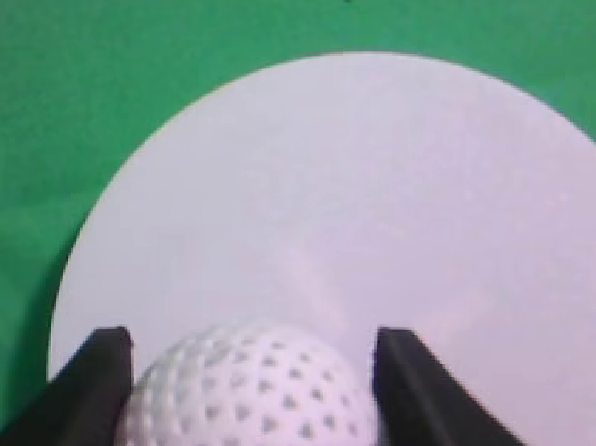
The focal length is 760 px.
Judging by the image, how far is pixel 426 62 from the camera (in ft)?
0.48

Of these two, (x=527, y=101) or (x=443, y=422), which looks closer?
(x=443, y=422)

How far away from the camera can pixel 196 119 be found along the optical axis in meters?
0.15

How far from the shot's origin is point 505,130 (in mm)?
146

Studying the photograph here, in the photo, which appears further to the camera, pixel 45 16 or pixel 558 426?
pixel 45 16

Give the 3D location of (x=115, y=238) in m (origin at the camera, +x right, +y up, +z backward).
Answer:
(-0.037, -0.003, -0.150)

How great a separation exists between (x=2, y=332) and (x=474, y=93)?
0.371ft

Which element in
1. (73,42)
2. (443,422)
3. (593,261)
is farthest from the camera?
(73,42)

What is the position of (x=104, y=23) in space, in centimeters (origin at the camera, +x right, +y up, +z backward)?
(-4.3, 4.4, -16.5)

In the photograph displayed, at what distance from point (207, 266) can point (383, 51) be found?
5.6 centimetres

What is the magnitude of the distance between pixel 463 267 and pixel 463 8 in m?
0.05

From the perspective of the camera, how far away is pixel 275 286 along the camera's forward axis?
148mm

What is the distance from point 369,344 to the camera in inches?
5.80

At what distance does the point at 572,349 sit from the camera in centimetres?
14.5

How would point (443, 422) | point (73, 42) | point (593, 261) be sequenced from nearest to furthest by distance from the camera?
point (443, 422) → point (593, 261) → point (73, 42)

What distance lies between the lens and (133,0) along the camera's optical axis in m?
0.16

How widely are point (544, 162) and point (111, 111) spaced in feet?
0.29

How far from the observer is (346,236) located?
14.7 cm

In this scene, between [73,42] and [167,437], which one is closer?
[167,437]

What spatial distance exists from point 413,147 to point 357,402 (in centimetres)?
6.0

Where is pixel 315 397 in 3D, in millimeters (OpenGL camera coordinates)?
(2, -22, -98)

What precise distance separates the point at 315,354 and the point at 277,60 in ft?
0.25

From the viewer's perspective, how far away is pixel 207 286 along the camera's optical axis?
14.9 cm
